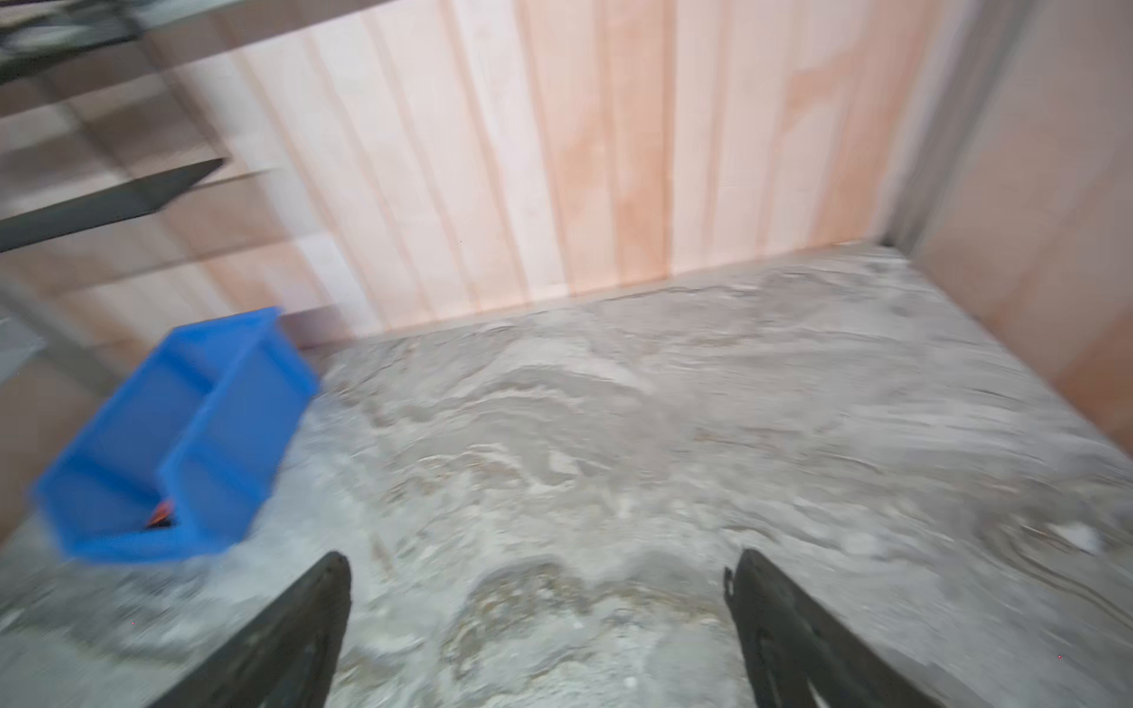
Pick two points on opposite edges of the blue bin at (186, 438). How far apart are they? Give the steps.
Actual span: about 19.6 cm
Edges: (121, 386), (258, 507)
Span in the image = sqrt((258 - 121)^2 + (507 - 386)^2) = 183 px
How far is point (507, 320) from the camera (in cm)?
53.9
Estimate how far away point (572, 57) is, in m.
0.393
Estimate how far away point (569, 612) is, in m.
0.298
